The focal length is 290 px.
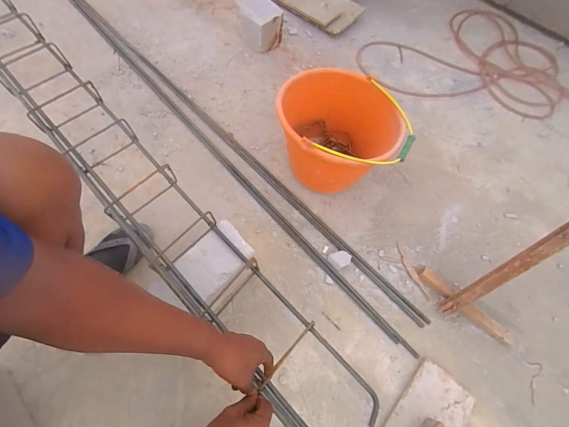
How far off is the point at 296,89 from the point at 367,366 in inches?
28.97

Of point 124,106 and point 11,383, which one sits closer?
point 11,383

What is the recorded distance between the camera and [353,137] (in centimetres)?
90.4

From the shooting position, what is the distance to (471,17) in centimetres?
127.2

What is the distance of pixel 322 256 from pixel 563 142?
0.982 meters

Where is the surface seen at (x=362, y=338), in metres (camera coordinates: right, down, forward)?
(0.185, 0.295, 0.693)

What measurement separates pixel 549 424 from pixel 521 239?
1.442ft

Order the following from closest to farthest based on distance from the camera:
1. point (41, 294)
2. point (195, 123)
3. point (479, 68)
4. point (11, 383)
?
point (41, 294)
point (11, 383)
point (195, 123)
point (479, 68)

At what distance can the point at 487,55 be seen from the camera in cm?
117.7

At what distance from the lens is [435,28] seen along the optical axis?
1224 mm

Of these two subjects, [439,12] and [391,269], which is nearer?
[391,269]

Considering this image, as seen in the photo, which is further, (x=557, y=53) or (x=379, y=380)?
(x=557, y=53)

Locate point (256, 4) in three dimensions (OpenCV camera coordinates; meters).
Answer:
(-0.107, -0.790, 1.105)

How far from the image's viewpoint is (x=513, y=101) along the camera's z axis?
1.079m

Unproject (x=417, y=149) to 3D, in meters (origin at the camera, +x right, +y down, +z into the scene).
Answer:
(0.428, -0.204, 0.939)

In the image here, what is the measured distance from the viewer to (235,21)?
1.206m

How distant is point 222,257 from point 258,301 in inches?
7.05

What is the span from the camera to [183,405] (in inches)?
24.31

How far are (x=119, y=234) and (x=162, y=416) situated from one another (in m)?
0.419

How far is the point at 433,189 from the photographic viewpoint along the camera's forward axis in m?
0.890

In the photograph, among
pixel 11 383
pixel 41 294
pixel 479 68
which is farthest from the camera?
pixel 479 68

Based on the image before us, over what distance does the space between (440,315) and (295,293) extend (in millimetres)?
366

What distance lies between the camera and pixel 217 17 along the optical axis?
49.37 inches
